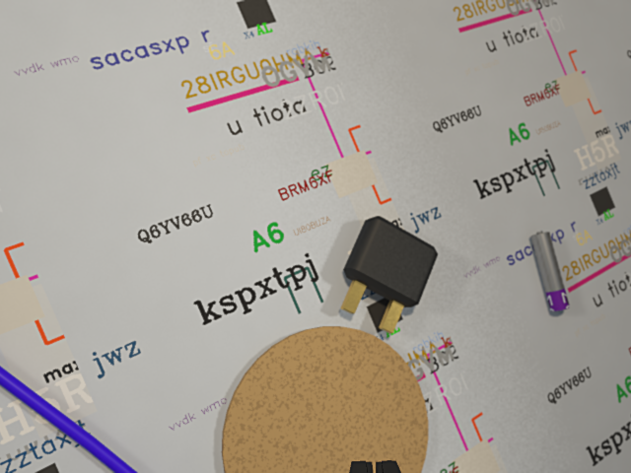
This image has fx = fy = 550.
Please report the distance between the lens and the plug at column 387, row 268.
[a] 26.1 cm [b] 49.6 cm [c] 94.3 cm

[a]

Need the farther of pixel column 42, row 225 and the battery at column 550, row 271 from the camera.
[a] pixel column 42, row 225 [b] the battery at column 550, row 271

[b]

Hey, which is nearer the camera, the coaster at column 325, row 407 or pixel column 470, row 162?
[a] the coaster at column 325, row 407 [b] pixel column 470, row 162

[a]

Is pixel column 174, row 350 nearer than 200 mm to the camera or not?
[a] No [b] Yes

[a]

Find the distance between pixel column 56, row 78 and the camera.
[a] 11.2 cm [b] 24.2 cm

[b]

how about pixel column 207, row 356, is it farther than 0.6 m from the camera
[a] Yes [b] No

[b]

